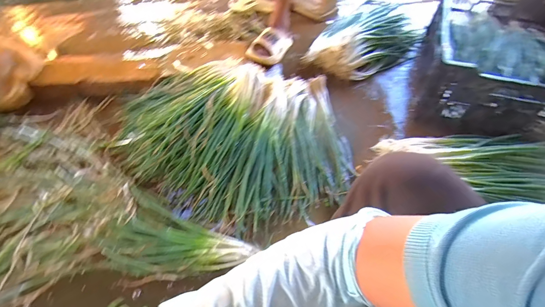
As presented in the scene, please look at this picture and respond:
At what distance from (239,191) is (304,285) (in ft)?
1.604

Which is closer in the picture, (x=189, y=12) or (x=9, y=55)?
(x=9, y=55)

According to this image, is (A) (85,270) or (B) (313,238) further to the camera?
(A) (85,270)

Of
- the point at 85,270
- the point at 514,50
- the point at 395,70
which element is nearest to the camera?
the point at 85,270

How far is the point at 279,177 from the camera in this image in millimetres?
775

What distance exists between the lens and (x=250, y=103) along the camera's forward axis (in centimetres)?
81.5

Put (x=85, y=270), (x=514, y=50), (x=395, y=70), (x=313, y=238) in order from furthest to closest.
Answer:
1. (x=395, y=70)
2. (x=514, y=50)
3. (x=85, y=270)
4. (x=313, y=238)

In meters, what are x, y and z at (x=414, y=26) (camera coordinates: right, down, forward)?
(0.758, -0.679, 1.420)

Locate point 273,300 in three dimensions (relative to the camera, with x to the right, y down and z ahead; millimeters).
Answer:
(1, 145, 264)

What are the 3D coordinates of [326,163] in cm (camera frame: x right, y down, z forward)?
(16.8, 3.1, 83.2)

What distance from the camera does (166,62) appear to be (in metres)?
1.043

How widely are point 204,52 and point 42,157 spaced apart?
25.26 inches

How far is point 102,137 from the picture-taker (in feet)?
2.900

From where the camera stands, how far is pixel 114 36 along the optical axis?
126.6 centimetres

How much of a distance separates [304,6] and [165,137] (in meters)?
1.053

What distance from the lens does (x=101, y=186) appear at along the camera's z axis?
0.780 metres

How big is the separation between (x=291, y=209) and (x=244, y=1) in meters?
1.129

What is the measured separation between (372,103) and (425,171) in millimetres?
662

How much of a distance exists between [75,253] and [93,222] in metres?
0.083

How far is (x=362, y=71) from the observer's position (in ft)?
3.319

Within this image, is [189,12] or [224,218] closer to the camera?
[224,218]

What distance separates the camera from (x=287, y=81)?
3.086 feet

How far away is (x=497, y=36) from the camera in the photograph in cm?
97.2
